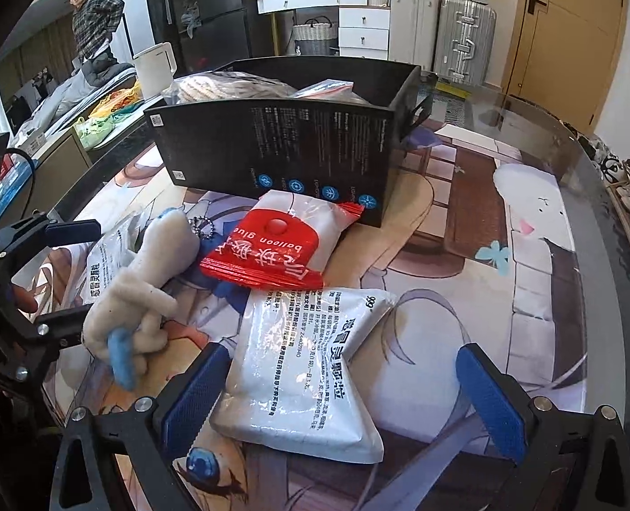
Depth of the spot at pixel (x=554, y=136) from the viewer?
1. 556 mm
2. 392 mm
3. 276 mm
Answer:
3.
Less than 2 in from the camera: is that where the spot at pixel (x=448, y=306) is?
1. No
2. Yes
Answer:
1.
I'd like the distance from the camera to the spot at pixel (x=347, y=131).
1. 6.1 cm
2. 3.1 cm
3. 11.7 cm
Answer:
3.
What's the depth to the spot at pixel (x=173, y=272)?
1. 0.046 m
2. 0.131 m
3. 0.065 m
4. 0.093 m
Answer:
2.
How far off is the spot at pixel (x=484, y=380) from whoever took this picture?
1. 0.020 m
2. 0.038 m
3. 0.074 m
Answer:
3.
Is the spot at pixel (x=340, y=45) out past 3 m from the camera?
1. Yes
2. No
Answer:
2.
